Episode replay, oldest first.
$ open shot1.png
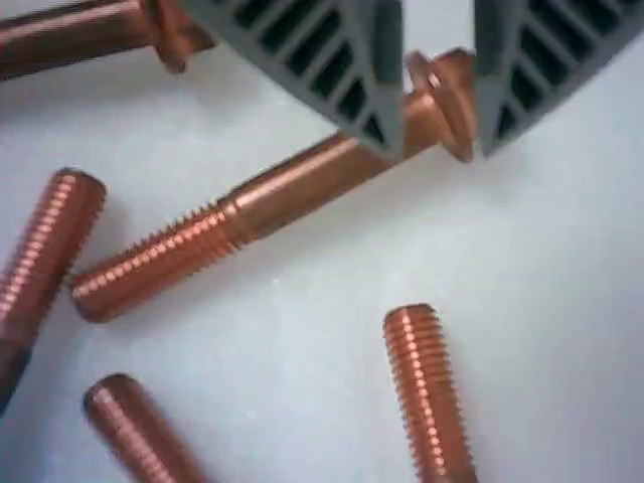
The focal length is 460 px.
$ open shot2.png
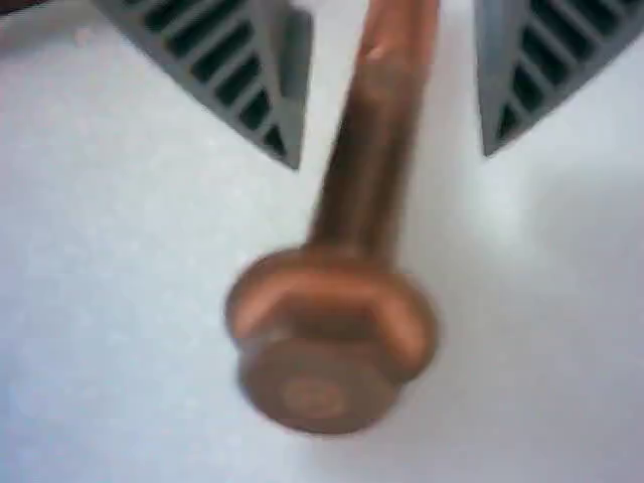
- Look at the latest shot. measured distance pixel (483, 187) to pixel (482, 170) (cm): 0.6
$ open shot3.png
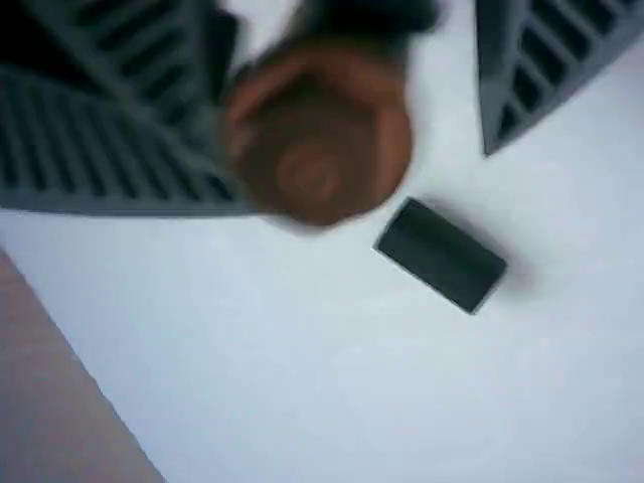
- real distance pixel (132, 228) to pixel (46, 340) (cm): 6.3
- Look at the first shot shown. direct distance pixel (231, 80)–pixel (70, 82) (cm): 4.9
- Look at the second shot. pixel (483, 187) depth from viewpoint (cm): 12.4
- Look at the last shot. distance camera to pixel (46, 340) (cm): 18.9
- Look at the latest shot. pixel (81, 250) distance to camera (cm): 21.1
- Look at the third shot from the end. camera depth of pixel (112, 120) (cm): 14.2
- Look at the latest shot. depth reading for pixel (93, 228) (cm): 21.7
